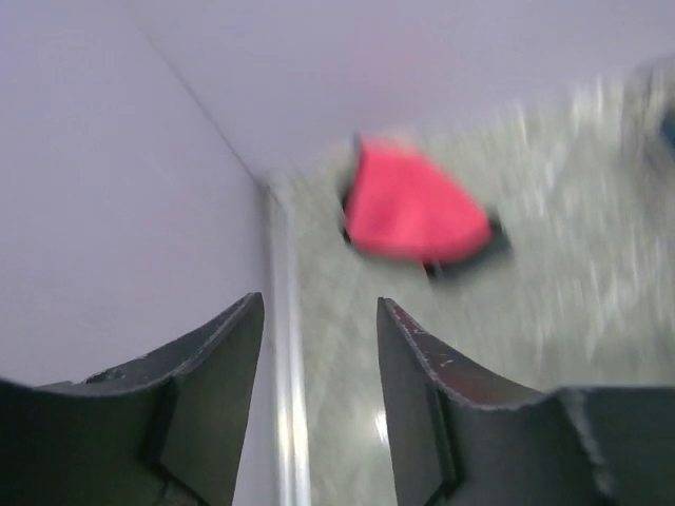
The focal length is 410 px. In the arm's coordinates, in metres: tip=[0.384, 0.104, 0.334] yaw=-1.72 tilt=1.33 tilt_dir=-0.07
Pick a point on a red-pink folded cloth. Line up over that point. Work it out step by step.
Red-pink folded cloth: at (412, 207)
Where the gripper would land: (423, 401)
Offset right in the image: about 0.006 m, after correcting for the viewing angle (in raw pixels, the point is left of the landing spot)
Offset up in the image: about 0.221 m
Image right, in the arm's axes = (cos(yaw), sin(yaw)) = (cos(-1.72), sin(-1.72)) = (-0.149, -0.989)
Image up, in the arm's axes = (-sin(yaw), cos(yaw)) = (0.989, -0.149)
Move = offset right * image right + offset up * image up = 0.006 * (-0.149, -0.989) + 0.221 * (0.989, -0.149) = (0.218, -0.039) m
Target = tip + move = (0.384, 0.104) + (0.218, -0.039) = (0.602, 0.065) m
Distance to move = sqrt(0.218^2 + (-0.039)^2) = 0.221 m
Lined up before moving (within 0.02 m)? 0.221 >= 0.02, so no
